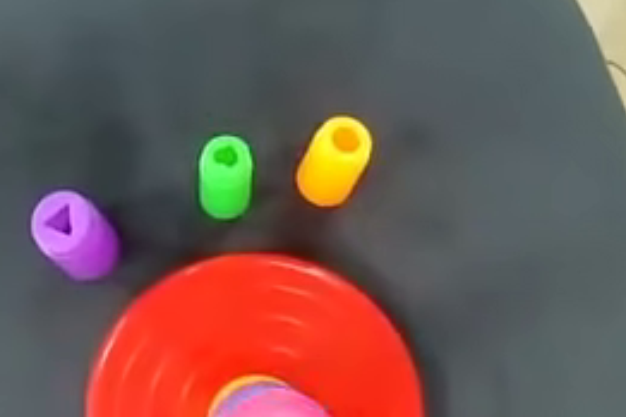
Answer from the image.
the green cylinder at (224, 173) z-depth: 23 cm
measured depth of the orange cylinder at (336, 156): 23 cm
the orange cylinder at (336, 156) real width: 3 cm
